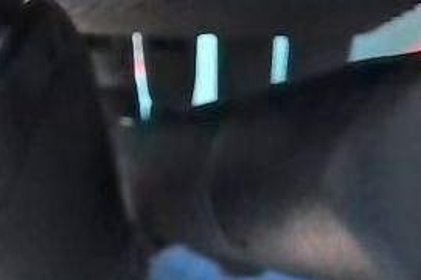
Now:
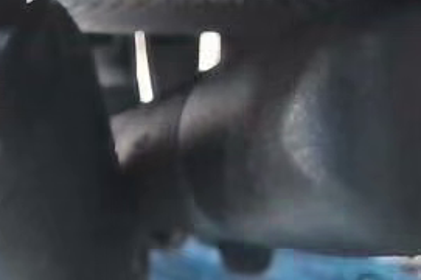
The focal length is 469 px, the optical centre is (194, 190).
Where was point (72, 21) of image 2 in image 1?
on the gripper
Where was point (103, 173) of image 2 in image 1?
on the gripper
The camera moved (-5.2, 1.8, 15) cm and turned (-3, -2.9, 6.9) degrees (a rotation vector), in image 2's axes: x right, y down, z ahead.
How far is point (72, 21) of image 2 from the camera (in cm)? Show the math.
Same point in image 1: it moves with the camera, so can't triangulate
Depth by eye ≈ 6.7 cm
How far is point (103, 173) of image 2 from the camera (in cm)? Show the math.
Same point in image 1: it moves with the camera, so can't triangulate
Depth by eye ≈ 7.3 cm
